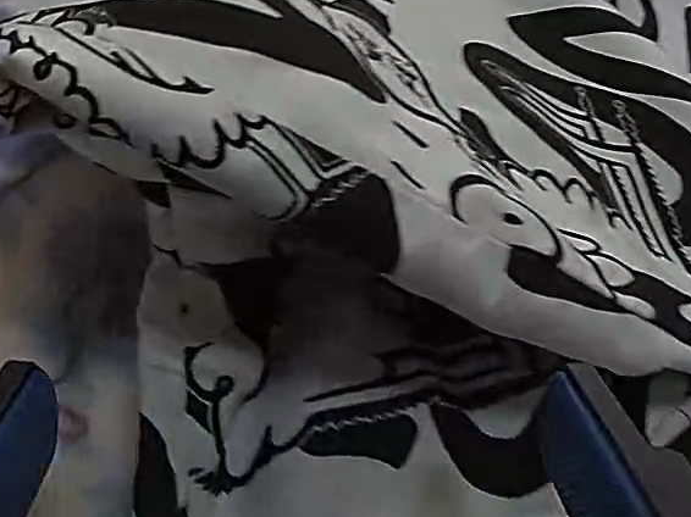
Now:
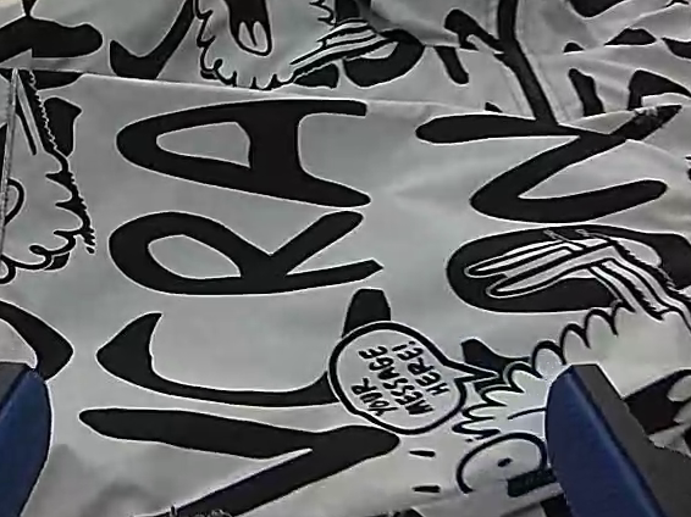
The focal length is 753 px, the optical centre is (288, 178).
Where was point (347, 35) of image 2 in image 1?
out of view
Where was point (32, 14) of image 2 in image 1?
out of view
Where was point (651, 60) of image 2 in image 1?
out of view
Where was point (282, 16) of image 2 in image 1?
out of view
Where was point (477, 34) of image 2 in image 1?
out of view
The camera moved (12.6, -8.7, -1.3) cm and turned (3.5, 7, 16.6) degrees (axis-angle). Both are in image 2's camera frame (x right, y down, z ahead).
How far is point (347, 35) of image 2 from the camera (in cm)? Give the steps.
Match in image 1: out of view, so can't triangulate
Depth by eye ≈ 42.0 cm
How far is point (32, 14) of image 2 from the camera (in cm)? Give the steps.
Match in image 1: out of view, so can't triangulate
Depth by eye ≈ 32.8 cm
